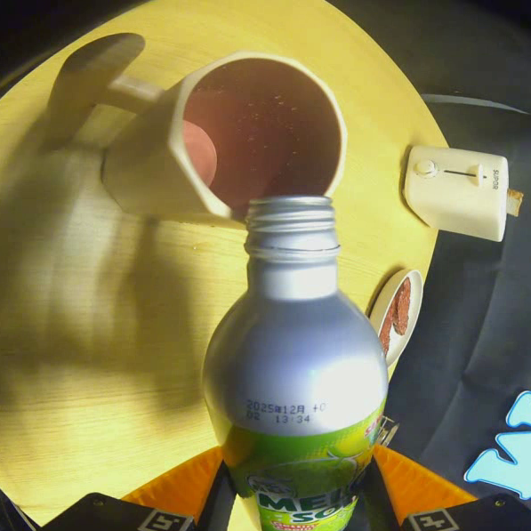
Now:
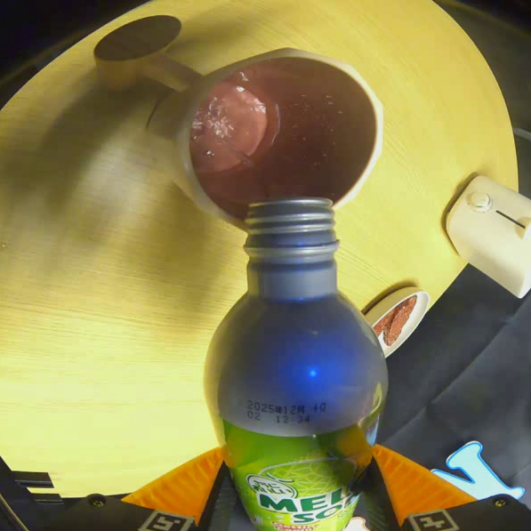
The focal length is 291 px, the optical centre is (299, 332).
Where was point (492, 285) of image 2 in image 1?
[469, 240]
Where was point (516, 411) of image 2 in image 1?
out of view
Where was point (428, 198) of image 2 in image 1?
[381, 182]
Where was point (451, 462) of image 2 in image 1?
[512, 420]
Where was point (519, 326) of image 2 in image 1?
[511, 268]
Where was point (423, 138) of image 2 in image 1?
[352, 127]
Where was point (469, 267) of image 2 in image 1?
[441, 233]
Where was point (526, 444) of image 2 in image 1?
out of view
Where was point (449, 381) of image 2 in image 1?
[474, 345]
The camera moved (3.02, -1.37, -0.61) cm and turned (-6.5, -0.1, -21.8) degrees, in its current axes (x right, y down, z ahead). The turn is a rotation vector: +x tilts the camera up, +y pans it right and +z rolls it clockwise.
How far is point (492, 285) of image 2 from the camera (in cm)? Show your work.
Same point in image 1: (469, 240)
Lens distortion: too large to triangulate
Estimated depth ~ 61.6 cm
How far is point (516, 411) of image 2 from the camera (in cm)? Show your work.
Same point in image 1: out of view, so can't triangulate
Estimated depth ~ 54.1 cm
